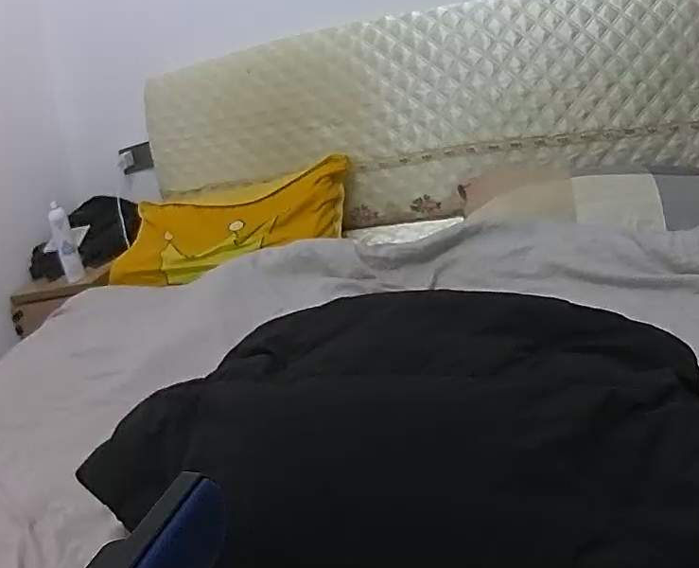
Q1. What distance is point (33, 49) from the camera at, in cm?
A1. 159 centimetres

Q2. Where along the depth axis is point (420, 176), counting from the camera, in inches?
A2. 53 inches

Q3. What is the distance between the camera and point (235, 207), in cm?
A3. 140 centimetres

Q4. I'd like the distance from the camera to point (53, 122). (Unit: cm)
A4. 171 centimetres

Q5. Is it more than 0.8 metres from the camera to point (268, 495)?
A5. Nope

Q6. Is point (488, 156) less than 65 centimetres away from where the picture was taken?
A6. Nope

